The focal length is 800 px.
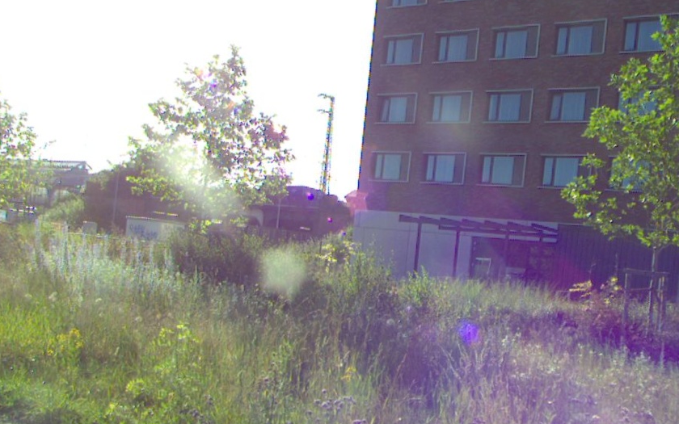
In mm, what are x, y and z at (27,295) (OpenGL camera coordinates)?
(-4350, -1132, -11293)

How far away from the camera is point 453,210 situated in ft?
132

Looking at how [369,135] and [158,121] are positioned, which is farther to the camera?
[369,135]

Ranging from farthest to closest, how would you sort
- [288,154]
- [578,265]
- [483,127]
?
[483,127]
[578,265]
[288,154]

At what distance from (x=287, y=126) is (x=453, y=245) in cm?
2296

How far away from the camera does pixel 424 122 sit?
4175 cm

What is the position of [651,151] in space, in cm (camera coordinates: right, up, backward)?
(472, 89, -1197)

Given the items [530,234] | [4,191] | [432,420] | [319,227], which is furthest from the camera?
[319,227]

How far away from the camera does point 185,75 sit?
18.4 metres

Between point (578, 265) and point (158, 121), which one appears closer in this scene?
point (158, 121)

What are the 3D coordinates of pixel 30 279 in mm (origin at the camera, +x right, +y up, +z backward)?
(-4652, -1003, -12217)

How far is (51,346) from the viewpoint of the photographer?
8.43 meters

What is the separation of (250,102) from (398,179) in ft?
78.3

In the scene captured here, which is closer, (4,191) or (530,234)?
(4,191)

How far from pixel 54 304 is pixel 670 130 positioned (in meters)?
8.88

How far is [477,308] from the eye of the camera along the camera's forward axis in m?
15.0

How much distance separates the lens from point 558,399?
6507 millimetres

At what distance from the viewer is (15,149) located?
24243 mm

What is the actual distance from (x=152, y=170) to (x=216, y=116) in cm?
190

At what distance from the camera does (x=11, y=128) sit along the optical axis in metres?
24.0

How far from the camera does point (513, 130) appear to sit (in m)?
38.7

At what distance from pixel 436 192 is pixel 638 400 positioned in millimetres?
32906

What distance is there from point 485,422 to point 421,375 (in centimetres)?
246
